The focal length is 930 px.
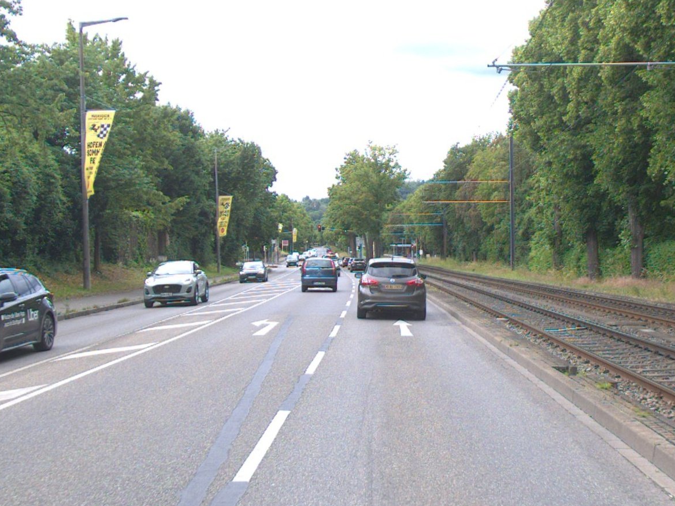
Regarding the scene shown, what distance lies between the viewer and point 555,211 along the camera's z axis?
56.6 metres

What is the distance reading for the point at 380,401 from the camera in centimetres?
1002

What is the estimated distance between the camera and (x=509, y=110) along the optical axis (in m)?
56.5

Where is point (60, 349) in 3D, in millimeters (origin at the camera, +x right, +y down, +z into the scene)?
(-4850, 1622, 16874)

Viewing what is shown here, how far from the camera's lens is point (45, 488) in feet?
21.3

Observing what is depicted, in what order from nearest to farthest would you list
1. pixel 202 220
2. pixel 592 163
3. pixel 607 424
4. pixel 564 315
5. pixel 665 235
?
pixel 607 424
pixel 564 315
pixel 665 235
pixel 592 163
pixel 202 220

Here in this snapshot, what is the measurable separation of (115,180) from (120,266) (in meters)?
14.0

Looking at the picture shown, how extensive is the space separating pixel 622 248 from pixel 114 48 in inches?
1096

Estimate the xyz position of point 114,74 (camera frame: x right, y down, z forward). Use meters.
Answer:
(-11.24, -8.63, 48.32)

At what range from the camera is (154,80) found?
167ft

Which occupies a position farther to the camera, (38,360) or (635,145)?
(635,145)

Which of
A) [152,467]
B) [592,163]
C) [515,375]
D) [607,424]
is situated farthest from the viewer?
[592,163]

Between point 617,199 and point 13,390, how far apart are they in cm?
3220

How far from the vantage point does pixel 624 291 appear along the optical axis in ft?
120

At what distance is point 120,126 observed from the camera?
160ft

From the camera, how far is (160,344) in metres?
17.0

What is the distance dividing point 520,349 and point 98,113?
29737mm

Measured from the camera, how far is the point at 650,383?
11.6 meters

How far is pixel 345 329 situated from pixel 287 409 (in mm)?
10919

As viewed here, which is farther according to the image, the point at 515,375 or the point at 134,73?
the point at 134,73

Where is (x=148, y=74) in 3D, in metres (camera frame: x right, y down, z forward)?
(-9.98, -9.03, 50.38)

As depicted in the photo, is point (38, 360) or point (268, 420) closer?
point (268, 420)

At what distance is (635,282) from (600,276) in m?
10.0
